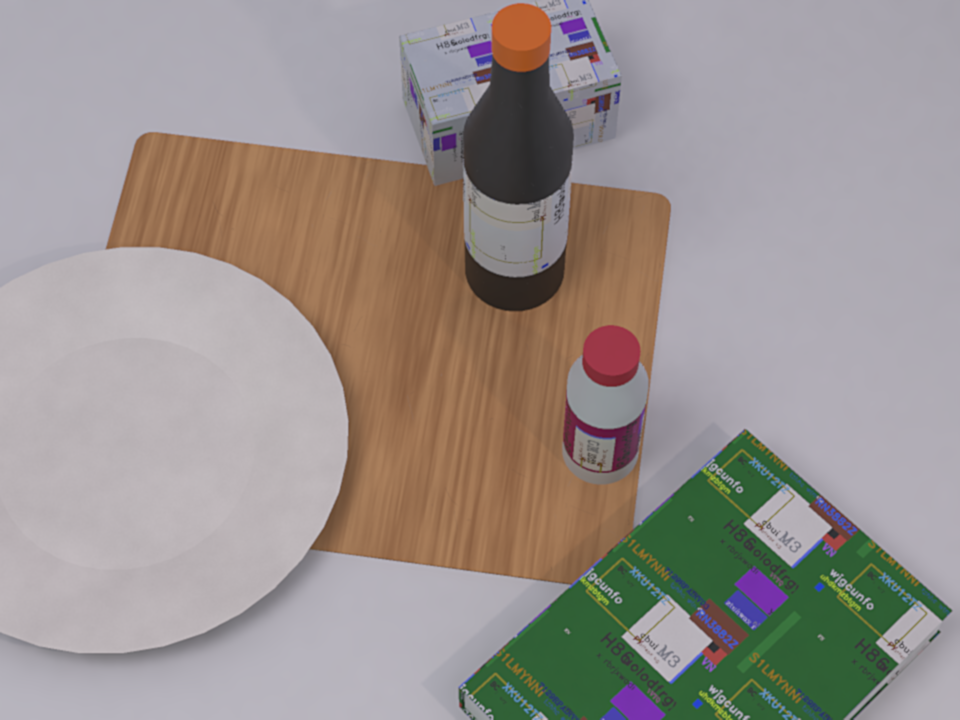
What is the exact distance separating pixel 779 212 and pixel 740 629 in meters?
0.29

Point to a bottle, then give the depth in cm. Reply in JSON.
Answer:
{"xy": [517, 170], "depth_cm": 106.9}

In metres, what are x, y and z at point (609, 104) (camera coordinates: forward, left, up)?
(1.219, -0.078, 0.155)

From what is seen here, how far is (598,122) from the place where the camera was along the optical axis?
4.043 feet

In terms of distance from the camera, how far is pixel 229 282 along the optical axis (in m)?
1.19

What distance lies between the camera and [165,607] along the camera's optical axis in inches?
42.89

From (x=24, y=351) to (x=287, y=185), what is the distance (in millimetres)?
191

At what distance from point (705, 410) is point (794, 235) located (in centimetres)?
13.4

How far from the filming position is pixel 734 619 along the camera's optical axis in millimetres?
1067

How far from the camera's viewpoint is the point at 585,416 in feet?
3.52

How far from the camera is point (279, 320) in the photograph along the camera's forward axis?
117.3 centimetres

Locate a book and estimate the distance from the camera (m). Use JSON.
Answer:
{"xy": [720, 613], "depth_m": 1.069}

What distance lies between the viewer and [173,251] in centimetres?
119.3

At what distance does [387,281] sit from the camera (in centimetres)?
120.4

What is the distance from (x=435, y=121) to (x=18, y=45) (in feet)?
0.98

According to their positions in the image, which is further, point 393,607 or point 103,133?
point 103,133

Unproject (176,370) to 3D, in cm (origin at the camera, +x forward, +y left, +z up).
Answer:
(117.0, 17.6, -0.6)

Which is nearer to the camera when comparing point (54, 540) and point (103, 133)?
point (54, 540)

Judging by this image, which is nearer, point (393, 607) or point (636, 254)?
point (393, 607)
